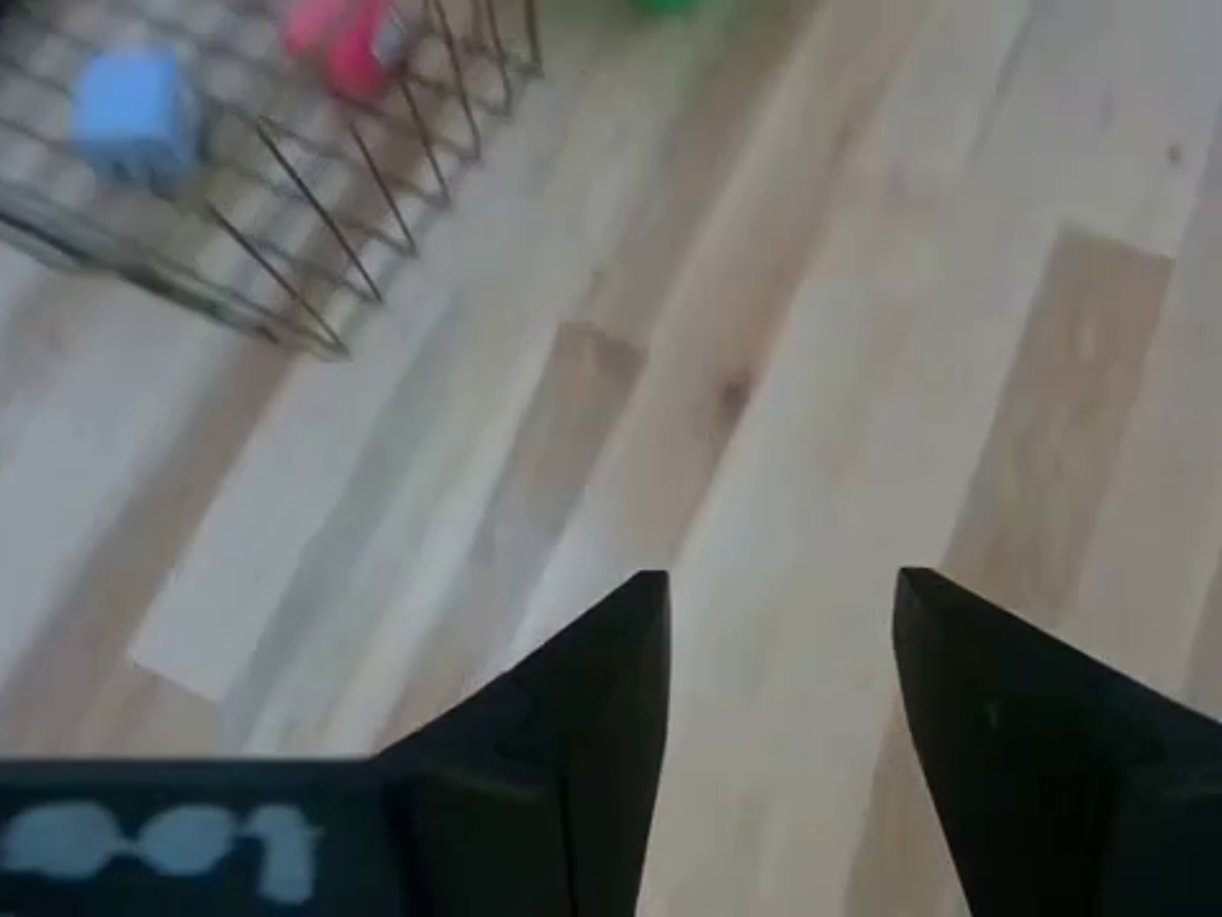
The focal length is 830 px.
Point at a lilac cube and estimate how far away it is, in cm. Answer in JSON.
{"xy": [134, 119], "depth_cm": 33.4}
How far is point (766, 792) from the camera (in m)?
0.280
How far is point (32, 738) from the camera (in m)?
0.294
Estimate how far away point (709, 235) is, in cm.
34.2
